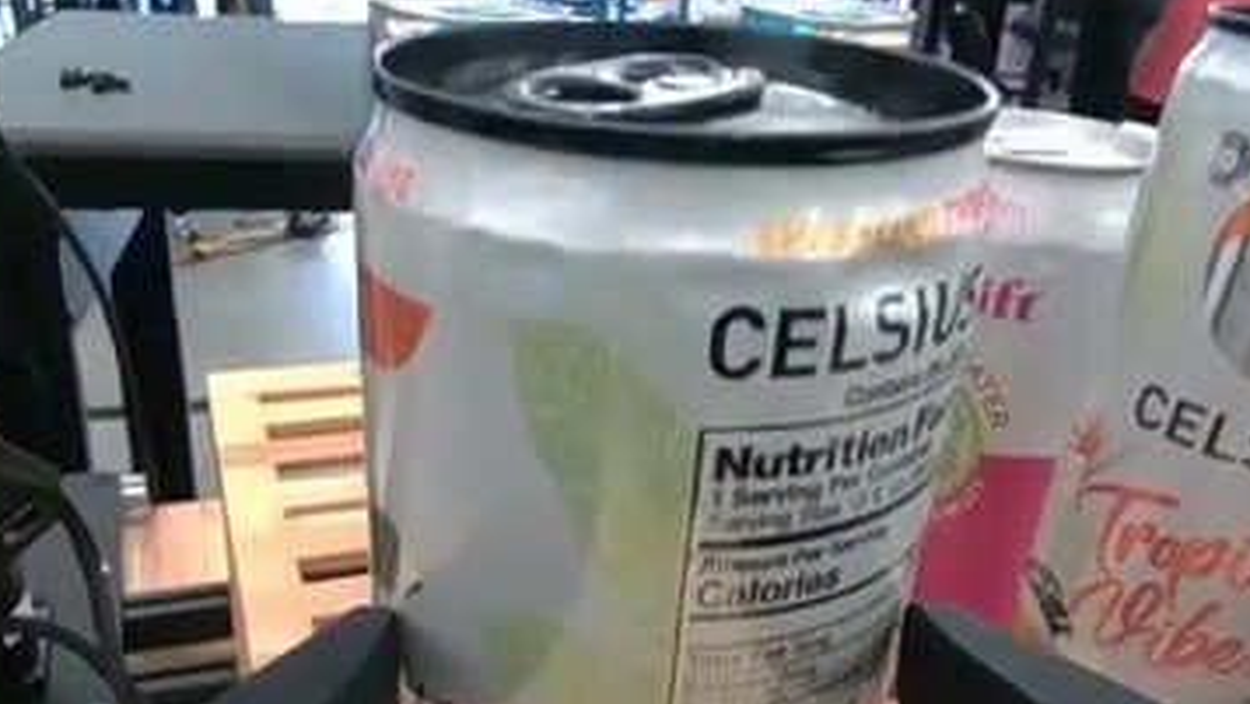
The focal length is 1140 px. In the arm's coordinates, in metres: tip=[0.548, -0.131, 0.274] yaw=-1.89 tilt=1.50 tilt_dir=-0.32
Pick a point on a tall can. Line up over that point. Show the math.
Tall can: pixel (670, 204)
Where the gripper would land: (660, 643)
Gap right in the picture: about -0.005 m
Gap up in the picture: about -0.011 m (measured parallel to the ground, though from here the point appears above the landing spot)
Picture right, in the arm's axes = (cos(yaw), sin(yaw)) = (cos(-1.89), sin(-1.89)) = (-0.314, -0.949)
Picture up, in the arm's axes = (-sin(yaw), cos(yaw)) = (0.949, -0.314)
Move = gap right * picture right + gap up * picture up = -0.005 * (-0.314, -0.949) + (-0.011) * (0.949, -0.314) = (-0.009, 0.008) m
Goal = tip + move = (0.548, -0.131) + (-0.009, 0.008) = (0.539, -0.123) m
Distance to move = sqrt((-0.009)^2 + 0.008^2) = 0.012 m
Lined up to begin with (within 0.02 m)? 0.012 < 0.02, so yes
